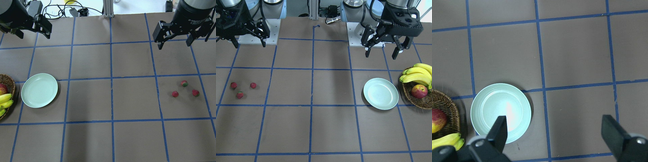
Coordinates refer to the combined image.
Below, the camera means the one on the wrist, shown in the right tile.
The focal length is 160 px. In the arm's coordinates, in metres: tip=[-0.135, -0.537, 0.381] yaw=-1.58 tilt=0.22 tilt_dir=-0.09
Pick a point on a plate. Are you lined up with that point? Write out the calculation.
Plate: at (501, 113)
Going straight down, the gripper lands at: (547, 93)
Error right in the picture ≈ -0.152 m
Error up in the picture ≈ -0.064 m
Picture right, in the arm's axes = (cos(yaw), sin(yaw)) = (cos(-1.58), sin(-1.58)) = (-0.009, -1.000)
Picture up, in the arm's axes = (-sin(yaw), cos(yaw)) = (1.000, -0.009)
Move = error right * picture right + error up * picture up = -0.152 * (-0.009, -1.000) + (-0.064) * (1.000, -0.009) = (-0.063, 0.153) m
New position = tip + move = (-0.135, -0.537) + (-0.063, 0.153) = (-0.198, -0.384) m
Distance to move = sqrt((-0.063)^2 + 0.153^2) = 0.165 m
Lined up (within 0.02 m)? 0.165 >= 0.02, so no
